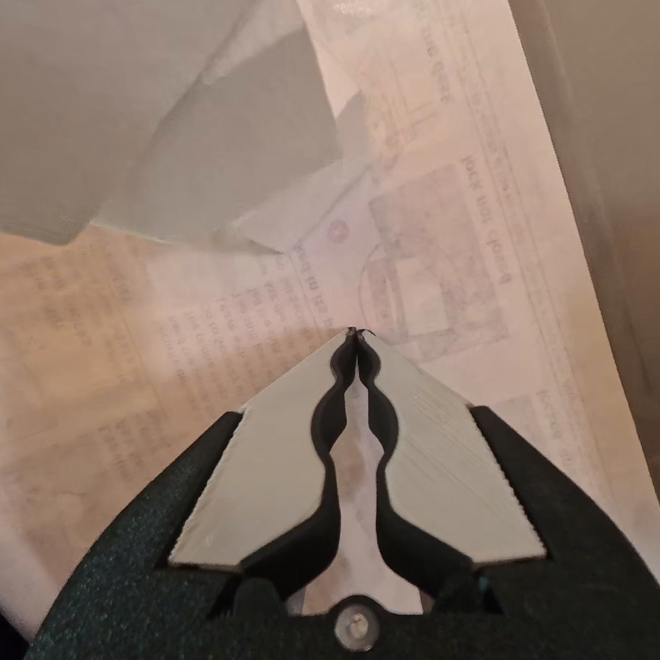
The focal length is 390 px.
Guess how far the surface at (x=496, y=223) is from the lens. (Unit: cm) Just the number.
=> 14.0
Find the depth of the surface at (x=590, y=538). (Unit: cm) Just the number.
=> 6.0
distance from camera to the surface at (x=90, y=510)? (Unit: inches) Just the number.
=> 6.7
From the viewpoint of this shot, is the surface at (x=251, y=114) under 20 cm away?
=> Yes.
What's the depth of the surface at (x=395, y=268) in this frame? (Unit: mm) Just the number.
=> 149
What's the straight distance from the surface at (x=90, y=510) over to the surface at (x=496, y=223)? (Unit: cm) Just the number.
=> 20.2
